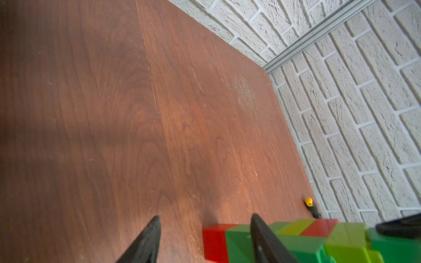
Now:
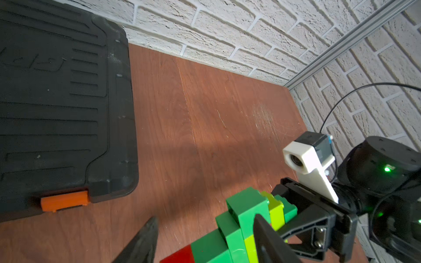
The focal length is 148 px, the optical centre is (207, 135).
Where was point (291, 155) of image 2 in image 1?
moved
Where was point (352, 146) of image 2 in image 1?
[325, 133]
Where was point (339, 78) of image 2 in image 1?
[317, 63]
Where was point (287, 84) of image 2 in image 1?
[265, 67]
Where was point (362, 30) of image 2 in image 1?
[342, 12]
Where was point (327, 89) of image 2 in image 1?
[304, 75]
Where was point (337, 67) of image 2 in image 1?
[315, 52]
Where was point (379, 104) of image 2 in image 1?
[353, 91]
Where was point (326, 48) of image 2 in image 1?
[307, 29]
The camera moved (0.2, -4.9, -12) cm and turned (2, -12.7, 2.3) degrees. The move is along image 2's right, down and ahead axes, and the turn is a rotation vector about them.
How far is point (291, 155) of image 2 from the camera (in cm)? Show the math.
Match in image 1: it moved, so can't triangulate
Estimated depth ≈ 22.4 cm
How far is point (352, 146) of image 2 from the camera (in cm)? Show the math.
Match in image 1: (325, 133)
Lens distortion: small
With the camera's turn undone = (325, 133) rotated by (-2, 12.7, -2.3) degrees = (391, 132)
Disparity in x = 391 - 352 = 39 px
Pixels from centre = 391 - 207 = 184 px
Depth = (focal length × move right - pixels from centre × move ahead) / disparity = (148 × 0.2 - 184 × (-12)) / 39 = (29.6 - (-2208)) / 39 = 2237.6 / 39 = 57.4 cm
